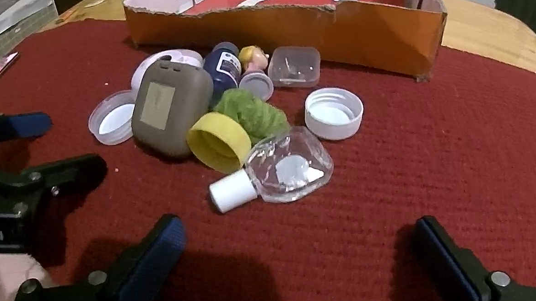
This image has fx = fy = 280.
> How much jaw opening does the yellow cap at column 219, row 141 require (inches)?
Best guess: 1.1in.
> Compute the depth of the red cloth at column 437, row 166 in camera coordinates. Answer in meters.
That's 0.138m.
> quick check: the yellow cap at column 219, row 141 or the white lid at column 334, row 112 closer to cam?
Looks like the yellow cap.
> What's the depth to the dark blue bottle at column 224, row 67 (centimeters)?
The depth is 15.8cm.
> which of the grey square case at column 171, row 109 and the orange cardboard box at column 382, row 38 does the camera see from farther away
Probably the orange cardboard box.
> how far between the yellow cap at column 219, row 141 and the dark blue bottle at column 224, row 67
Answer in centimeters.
About 5.6cm, straight-line.
